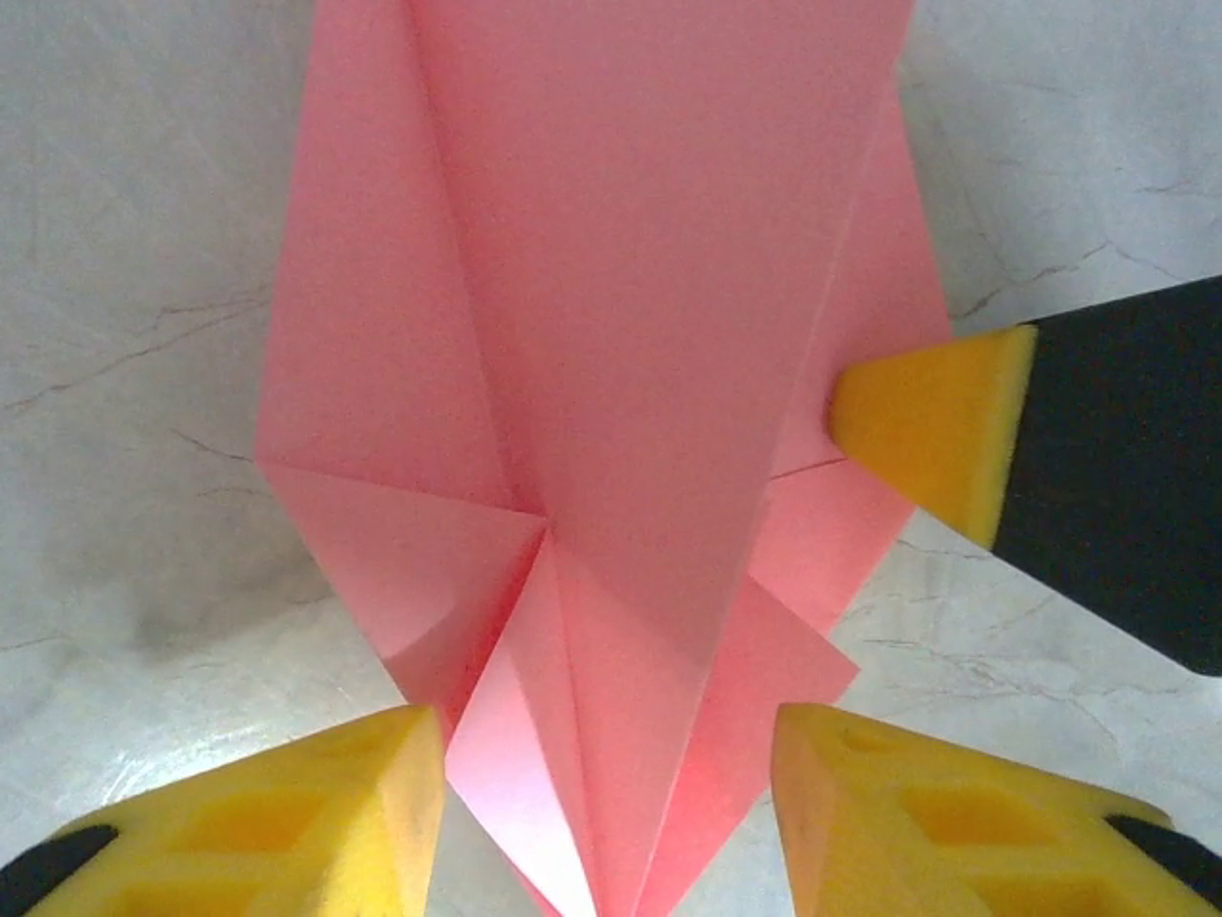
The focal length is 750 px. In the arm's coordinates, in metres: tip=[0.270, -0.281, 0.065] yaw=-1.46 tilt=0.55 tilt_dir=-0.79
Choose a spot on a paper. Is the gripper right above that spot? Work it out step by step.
Paper: pixel (503, 545)
Where the gripper would land: (519, 658)
Offset right in the picture ≈ -0.002 m
Offset up in the picture ≈ 0.018 m
Picture right, in the arm's axes = (cos(yaw), sin(yaw)) = (cos(-1.46), sin(-1.46)) = (0.111, -0.994)
Picture up, in the arm's axes = (-sin(yaw), cos(yaw)) = (0.994, 0.111)
Move = offset right × picture right + offset up × picture up = -0.002 × (0.111, -0.994) + 0.018 × (0.994, 0.111) = (0.018, 0.004) m
Goal = tip + move = (0.270, -0.281) + (0.018, 0.004) = (0.288, -0.277) m
Distance to move = √(0.018² + 0.004²) = 0.018 m
Lined up (within 0.02 m)? 0.018 < 0.02, so yes
